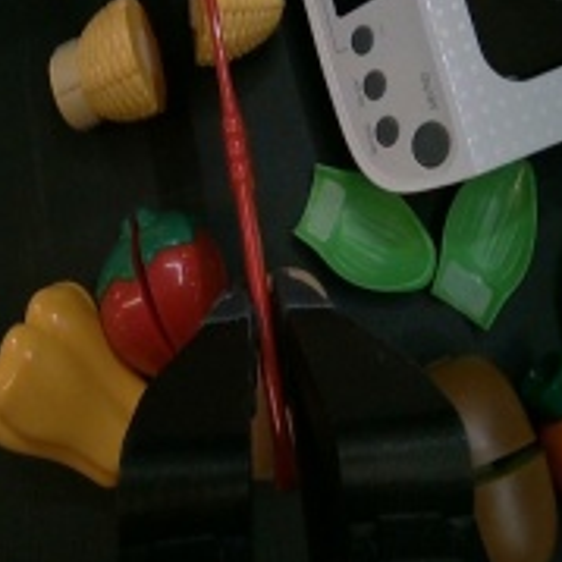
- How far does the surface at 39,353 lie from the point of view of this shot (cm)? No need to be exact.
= 16
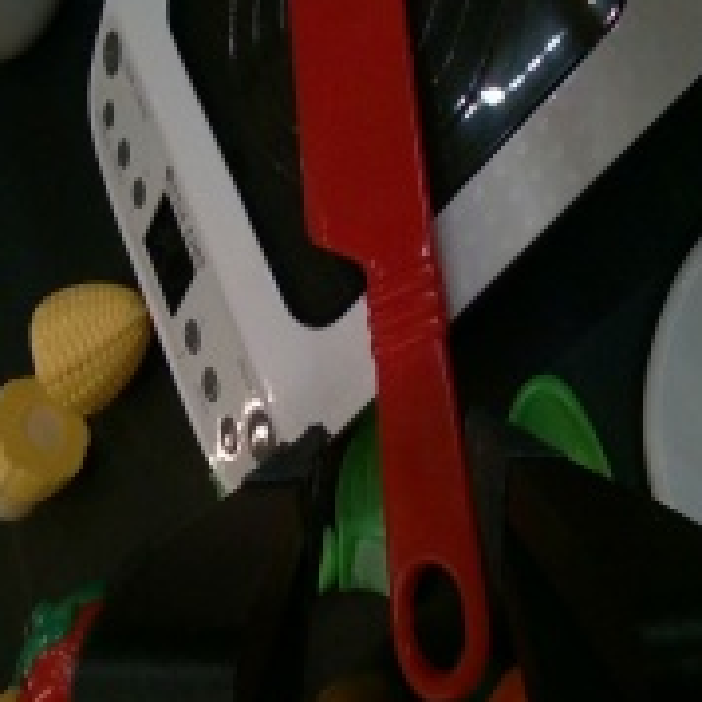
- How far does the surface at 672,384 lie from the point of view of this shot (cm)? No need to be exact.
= 16
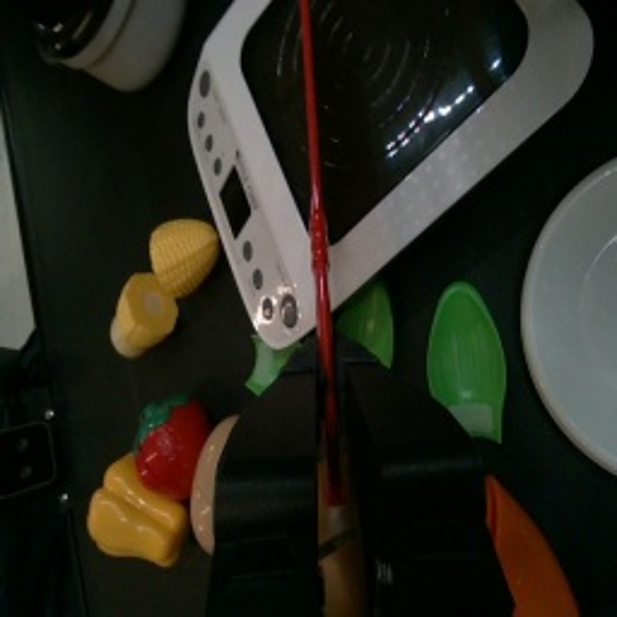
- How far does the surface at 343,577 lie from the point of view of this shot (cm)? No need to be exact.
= 15
